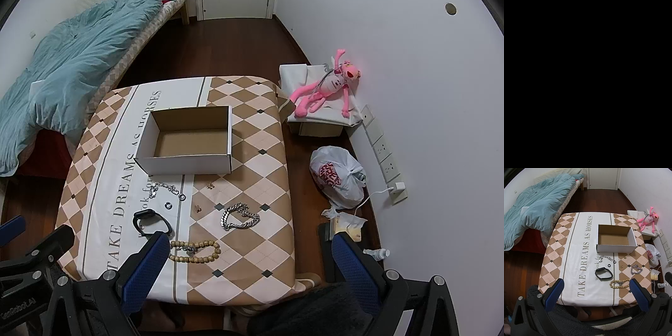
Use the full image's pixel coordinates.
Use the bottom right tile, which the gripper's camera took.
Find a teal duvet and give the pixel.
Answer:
(531,207)

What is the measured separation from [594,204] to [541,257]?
1.32m

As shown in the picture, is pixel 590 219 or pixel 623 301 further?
pixel 590 219

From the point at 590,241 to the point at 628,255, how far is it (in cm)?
20.7

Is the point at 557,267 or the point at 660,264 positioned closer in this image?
the point at 557,267

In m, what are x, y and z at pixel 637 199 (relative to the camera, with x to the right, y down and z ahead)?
(0.851, -0.990, 0.997)

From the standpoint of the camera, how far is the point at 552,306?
0.228 feet

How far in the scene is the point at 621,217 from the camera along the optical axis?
491 mm

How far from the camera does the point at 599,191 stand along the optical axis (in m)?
1.73

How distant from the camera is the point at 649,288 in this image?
26.8 cm

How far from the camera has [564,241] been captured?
0.43 meters

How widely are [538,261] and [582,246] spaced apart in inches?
32.21

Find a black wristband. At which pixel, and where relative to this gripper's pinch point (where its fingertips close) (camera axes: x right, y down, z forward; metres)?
(604, 273), offset (0.057, 0.053, 0.204)

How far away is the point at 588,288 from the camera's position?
308 millimetres

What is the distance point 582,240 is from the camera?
421 millimetres

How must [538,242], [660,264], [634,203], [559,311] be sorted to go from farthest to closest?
[634,203] > [660,264] > [538,242] > [559,311]

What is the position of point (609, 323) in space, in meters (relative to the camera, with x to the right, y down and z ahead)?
(0.088, 0.323, 0.238)

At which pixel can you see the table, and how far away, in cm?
(572, 258), 37.7 cm

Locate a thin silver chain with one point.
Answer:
(602, 256)

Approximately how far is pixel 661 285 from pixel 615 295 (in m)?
0.73

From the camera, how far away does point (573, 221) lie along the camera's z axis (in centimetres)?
50.1

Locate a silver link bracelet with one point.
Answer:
(636, 269)

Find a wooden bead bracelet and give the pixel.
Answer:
(619, 283)
